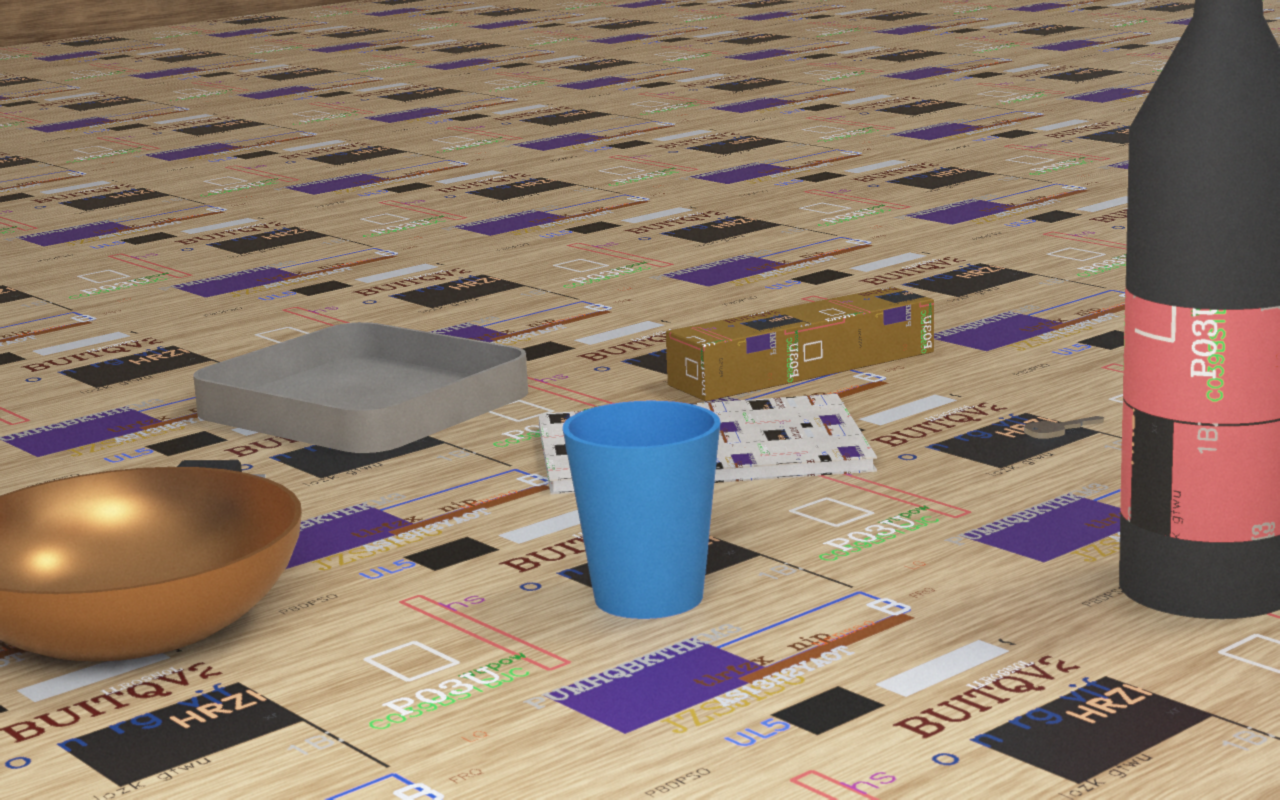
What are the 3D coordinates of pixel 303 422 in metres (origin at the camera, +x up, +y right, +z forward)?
(-0.014, -0.213, 1.406)

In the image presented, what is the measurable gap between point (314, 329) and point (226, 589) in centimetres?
64.6

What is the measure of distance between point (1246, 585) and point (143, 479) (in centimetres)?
57.4

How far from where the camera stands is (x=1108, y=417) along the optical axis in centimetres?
139.1

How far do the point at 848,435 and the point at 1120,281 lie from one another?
0.458m

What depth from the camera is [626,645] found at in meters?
1.077

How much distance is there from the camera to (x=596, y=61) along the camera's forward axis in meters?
2.970

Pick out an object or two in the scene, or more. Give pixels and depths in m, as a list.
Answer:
- box (799, 342): 1.486 m
- bowl (138, 549): 1.182 m

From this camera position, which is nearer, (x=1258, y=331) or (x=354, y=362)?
(x=1258, y=331)

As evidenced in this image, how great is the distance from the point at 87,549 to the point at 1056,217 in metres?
1.038

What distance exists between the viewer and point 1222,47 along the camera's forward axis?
3.347 feet

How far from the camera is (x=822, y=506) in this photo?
125.5 centimetres

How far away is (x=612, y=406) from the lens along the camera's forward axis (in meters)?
1.139

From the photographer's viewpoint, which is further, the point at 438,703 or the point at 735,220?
the point at 735,220

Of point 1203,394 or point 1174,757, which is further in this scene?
point 1203,394

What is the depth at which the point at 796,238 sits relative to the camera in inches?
75.08

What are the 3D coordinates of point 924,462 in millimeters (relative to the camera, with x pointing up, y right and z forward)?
(-37, 169, 1322)

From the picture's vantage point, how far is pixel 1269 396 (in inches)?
41.23
